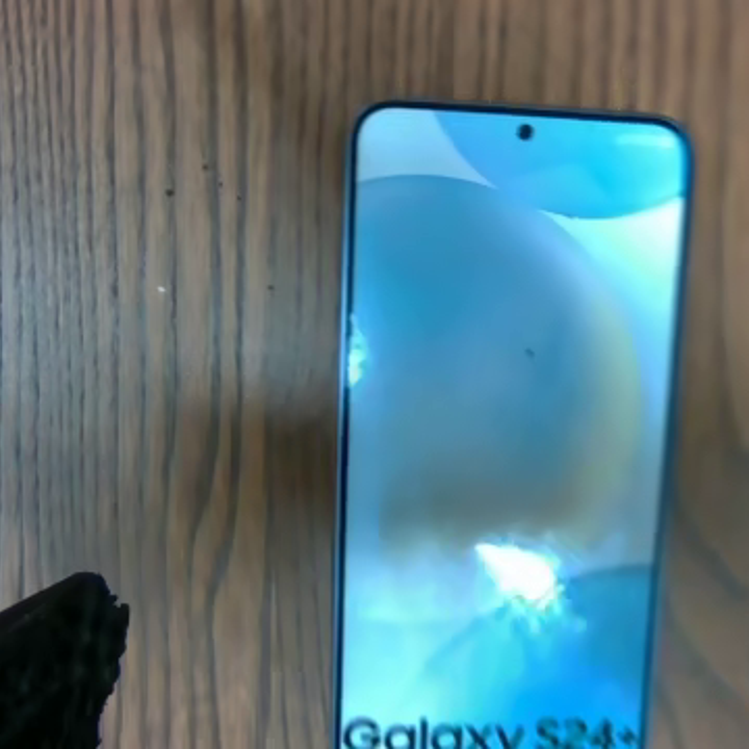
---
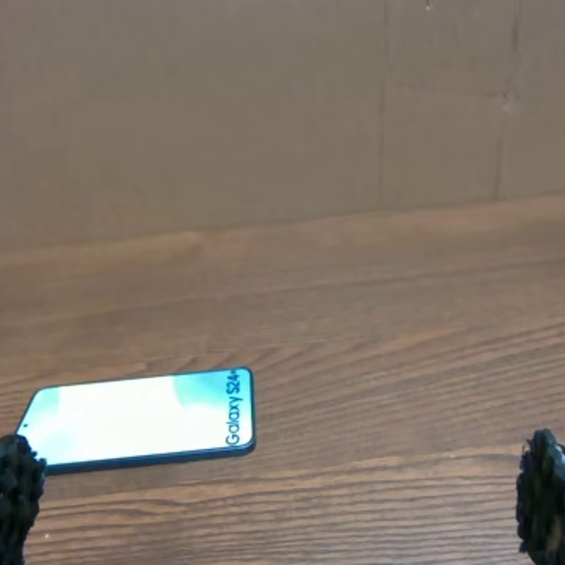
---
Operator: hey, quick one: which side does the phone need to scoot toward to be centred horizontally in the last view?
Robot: Right
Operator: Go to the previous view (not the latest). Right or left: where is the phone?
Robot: Right
